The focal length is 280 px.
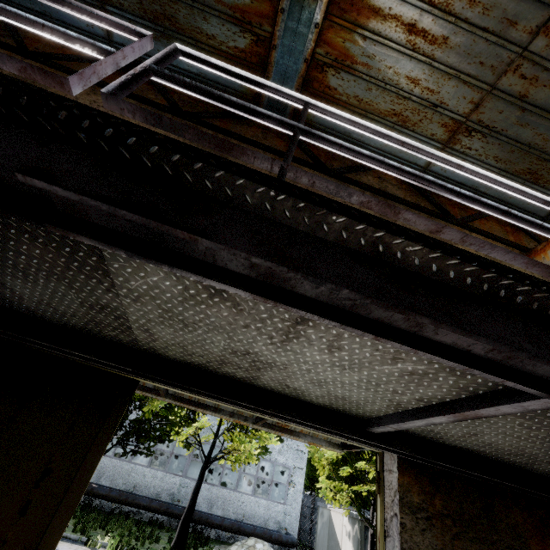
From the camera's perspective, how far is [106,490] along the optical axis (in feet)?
56.3

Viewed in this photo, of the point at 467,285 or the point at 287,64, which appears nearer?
the point at 467,285

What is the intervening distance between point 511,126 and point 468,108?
919 mm

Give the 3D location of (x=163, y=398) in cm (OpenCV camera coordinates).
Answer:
(-168, 187, 416)

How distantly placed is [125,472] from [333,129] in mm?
24762

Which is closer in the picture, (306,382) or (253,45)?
(306,382)

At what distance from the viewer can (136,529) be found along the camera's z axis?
581 inches

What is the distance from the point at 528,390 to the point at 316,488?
3752 cm

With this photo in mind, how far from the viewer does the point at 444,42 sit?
4586 mm

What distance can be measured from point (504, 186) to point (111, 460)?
85.6ft

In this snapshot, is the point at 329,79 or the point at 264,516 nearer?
the point at 329,79

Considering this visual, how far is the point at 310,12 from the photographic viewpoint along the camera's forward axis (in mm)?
4691

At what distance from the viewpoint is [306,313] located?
0.99 meters

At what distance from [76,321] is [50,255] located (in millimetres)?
1017

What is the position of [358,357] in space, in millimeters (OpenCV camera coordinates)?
(485, 480, 1592)

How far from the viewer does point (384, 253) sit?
91cm

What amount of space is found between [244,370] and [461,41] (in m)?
6.13

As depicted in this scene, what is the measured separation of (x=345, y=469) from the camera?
12094 mm

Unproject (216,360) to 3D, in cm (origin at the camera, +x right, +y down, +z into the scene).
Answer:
(-47, 69, 221)

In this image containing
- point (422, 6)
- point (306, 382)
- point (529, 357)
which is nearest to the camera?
point (529, 357)

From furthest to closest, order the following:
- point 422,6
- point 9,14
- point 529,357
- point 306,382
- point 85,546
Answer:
point 85,546, point 422,6, point 306,382, point 9,14, point 529,357

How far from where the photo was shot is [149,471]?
19797 mm

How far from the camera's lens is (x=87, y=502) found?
18.1 metres
